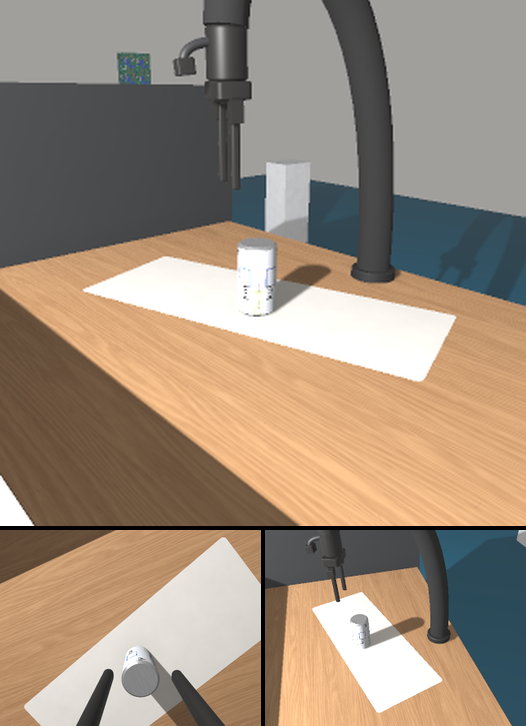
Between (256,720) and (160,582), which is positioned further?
(256,720)

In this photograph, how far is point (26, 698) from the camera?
1.328ft

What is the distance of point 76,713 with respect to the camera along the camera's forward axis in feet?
1.33

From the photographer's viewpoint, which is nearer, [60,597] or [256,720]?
[60,597]

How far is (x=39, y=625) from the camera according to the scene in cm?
38.5

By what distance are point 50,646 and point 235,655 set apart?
1.481ft

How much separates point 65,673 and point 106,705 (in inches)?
5.15

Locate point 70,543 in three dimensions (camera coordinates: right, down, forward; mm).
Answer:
(-137, -194, 365)

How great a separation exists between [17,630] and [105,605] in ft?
0.74

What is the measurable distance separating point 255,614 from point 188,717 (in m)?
0.30

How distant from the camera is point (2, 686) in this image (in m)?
0.40

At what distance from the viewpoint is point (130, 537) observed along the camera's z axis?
36.1 centimetres

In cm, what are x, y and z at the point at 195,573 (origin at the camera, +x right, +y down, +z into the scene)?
(15.0, -12.5, 36.7)

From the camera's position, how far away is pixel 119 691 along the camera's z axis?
0.40m

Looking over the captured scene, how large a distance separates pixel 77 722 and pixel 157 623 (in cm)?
32.7

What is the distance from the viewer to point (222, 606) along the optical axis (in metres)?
0.37

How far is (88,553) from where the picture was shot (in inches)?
14.42

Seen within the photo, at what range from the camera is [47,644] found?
390mm

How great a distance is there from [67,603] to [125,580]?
0.15m

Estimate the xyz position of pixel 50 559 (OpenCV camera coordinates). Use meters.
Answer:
(-0.185, -0.158, 0.369)
